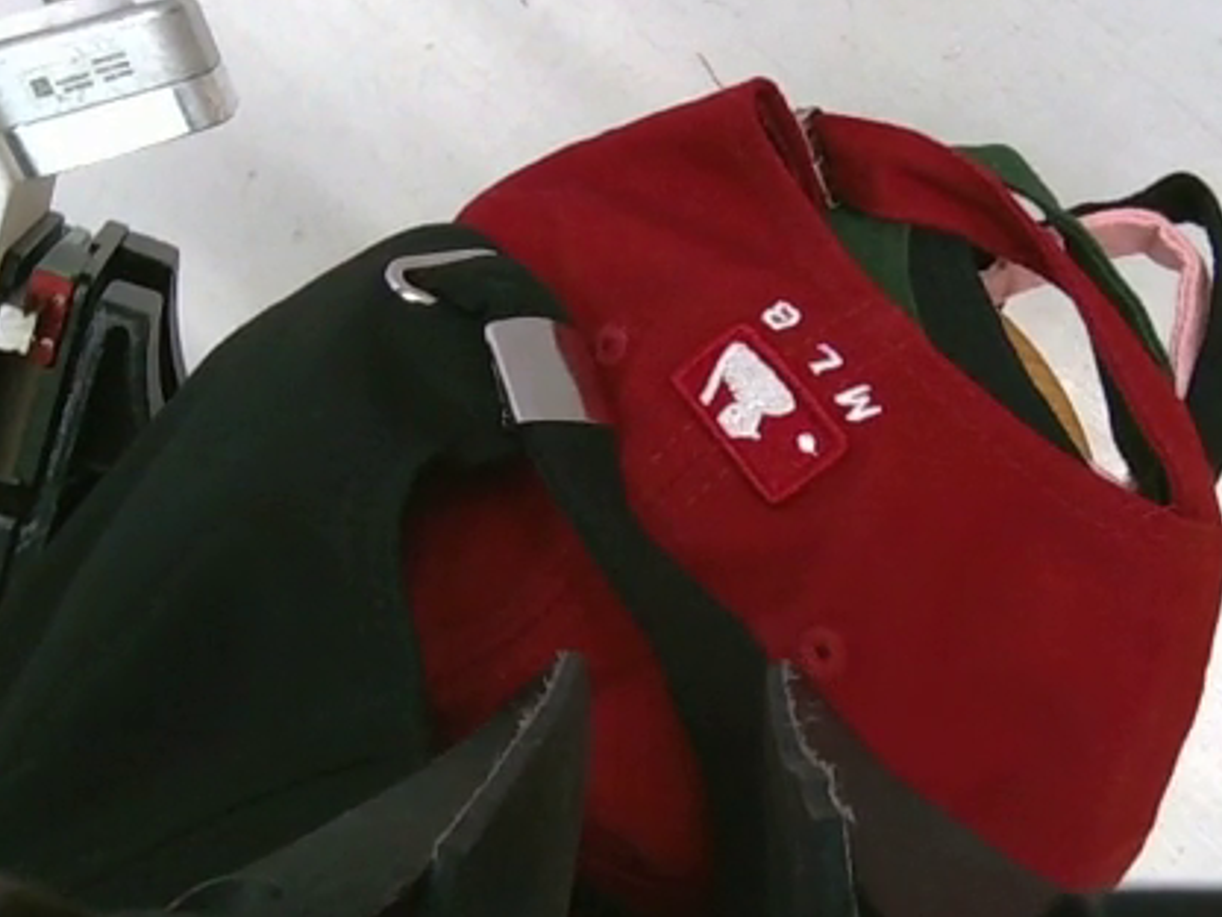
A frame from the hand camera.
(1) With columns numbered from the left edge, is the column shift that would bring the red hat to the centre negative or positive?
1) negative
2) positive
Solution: 1
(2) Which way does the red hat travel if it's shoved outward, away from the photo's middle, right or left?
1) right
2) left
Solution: 1
